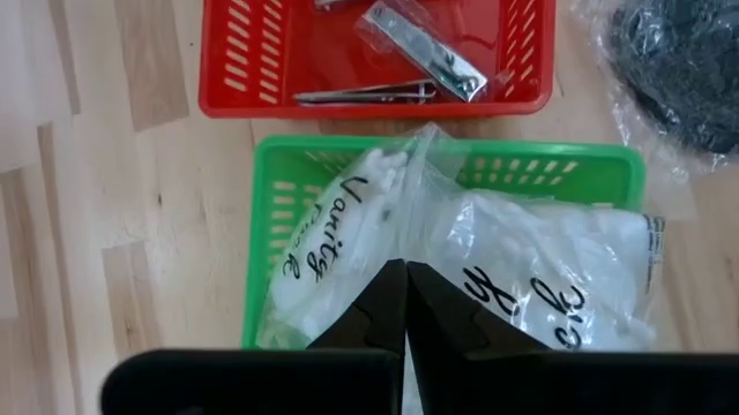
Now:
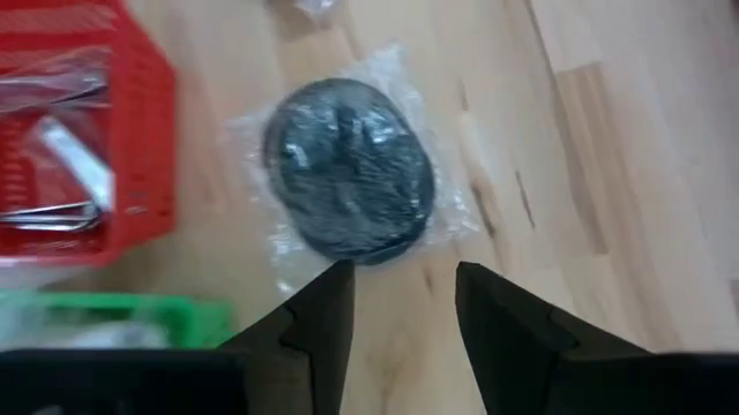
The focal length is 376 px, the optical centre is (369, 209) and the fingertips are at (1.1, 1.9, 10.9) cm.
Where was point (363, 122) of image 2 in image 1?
out of view
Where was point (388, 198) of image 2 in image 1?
out of view
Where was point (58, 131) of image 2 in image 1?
[392, 19]
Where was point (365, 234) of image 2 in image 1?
out of view
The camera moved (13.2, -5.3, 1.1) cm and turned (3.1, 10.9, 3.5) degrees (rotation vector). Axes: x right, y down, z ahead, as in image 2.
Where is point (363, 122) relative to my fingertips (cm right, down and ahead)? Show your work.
In image 1: out of view, so can't triangulate
Depth by eye ≈ 18.4 cm
Right of the camera = (x − centre x) × depth / focal length = (363 − 369) × 18.4 / 376 = -0.3 cm
Down from the camera = (y − centre y) × depth / focal length = (122 − 209) × 18.4 / 376 = -4.3 cm
From the fingertips = (right, down, depth) − fingertips = (-0.3, -4.3, 18.4) − (1.1, 1.9, 10.9) = (-1.4, -6.2, 7.5) cm
If I closed now, would that point be between the fingertips? no
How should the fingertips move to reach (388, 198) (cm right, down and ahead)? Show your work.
In image 1: out of view, so can't triangulate
Depth by eye ≈ 17.9 cm
Right of the camera = (x − centre x) × depth / focal length = (388 − 369) × 17.9 / 376 = 0.9 cm
Down from the camera = (y − centre y) × depth / focal length = (198 − 209) × 17.9 / 376 = -0.5 cm
From the fingertips = (right, down, depth) − fingertips = (0.9, -0.5, 17.9) − (1.1, 1.9, 10.9) = (-0.2, -2.4, 7.0) cm
If I closed now, would that point be between the fingertips? no
